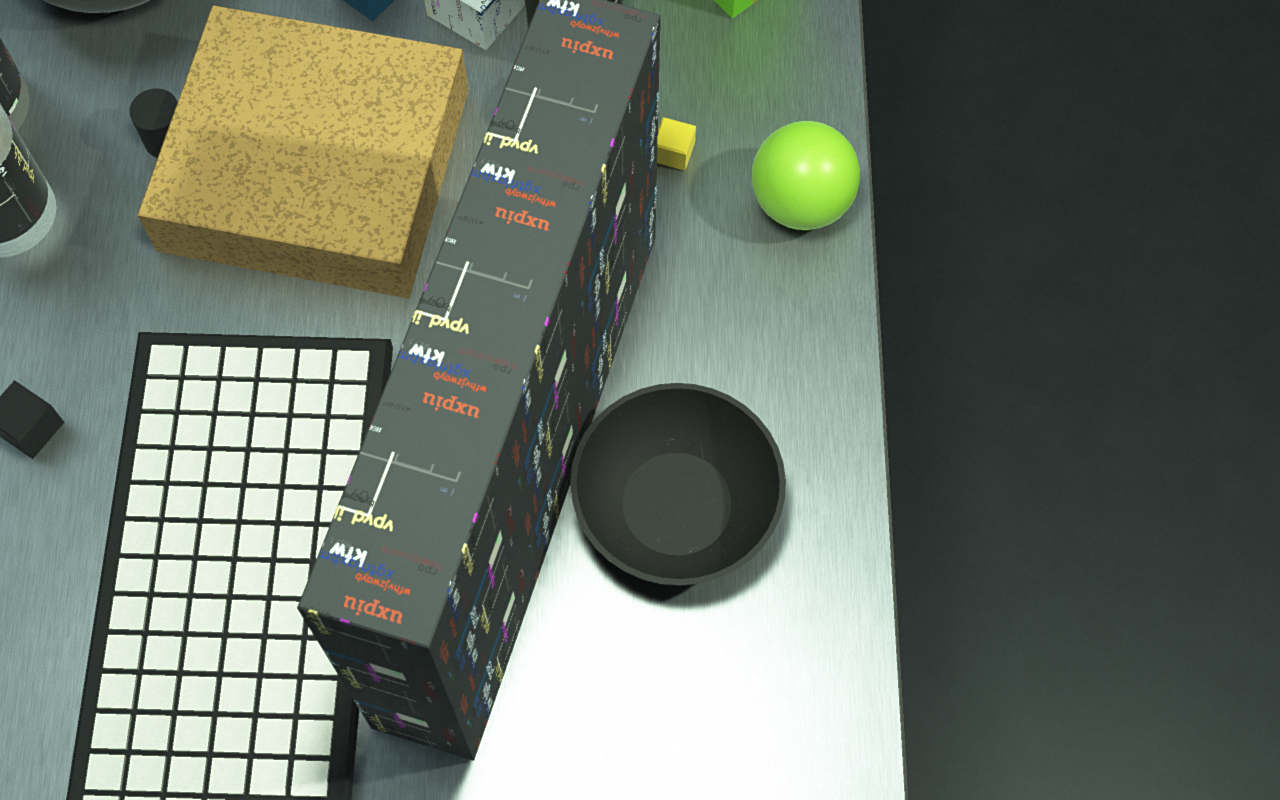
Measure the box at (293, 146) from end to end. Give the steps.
Real size ≈ 14.5 cm
Edges: (170, 124), (444, 175)
Size in the image = √((444 − 170)² + (175 − 124)²) = 279 px
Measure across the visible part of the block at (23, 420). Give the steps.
Real size ≈ 2.6 cm
Edges: (9, 442), (39, 398)
Size in the image = √((39 − 9)² + (442 − 398)²) = 53 px
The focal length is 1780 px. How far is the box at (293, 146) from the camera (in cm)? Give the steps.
Distance from the camera = focal length × real size ÷ size in the image = 1780 × 14.5 ÷ 279 = 92.5 cm
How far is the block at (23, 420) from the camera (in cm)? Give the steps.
Distance from the camera = focal length × real size ÷ size in the image = 1780 × 2.6 ÷ 53 = 87.3 cm
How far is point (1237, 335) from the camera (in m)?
1.742
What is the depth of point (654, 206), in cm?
91.0
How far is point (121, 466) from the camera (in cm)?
88.2
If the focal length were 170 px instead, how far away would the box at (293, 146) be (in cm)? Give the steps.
Distance from the camera = focal length × real size ÷ size in the image = 170 × 14.5 ÷ 279 = 8.8 cm
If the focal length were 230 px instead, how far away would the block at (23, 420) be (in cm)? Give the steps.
Distance from the camera = focal length × real size ÷ size in the image = 230 × 2.6 ÷ 53 = 11.3 cm
